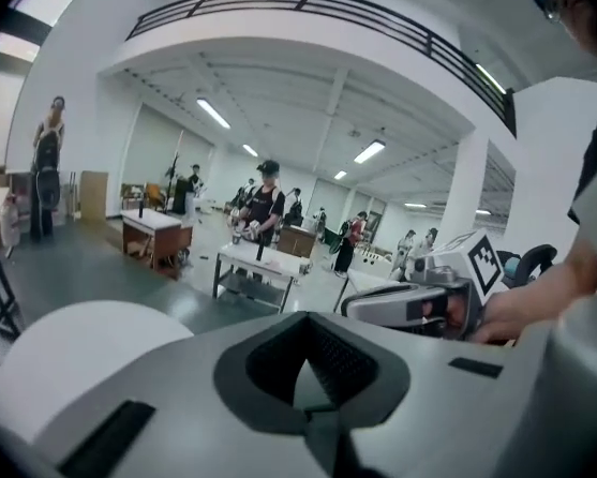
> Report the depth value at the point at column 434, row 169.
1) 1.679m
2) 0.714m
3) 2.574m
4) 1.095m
3
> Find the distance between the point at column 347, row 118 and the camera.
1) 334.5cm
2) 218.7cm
2
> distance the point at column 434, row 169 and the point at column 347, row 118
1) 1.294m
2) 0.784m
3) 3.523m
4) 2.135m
4
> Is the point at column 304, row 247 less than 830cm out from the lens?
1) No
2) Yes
2
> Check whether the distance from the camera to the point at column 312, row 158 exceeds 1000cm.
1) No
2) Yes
1
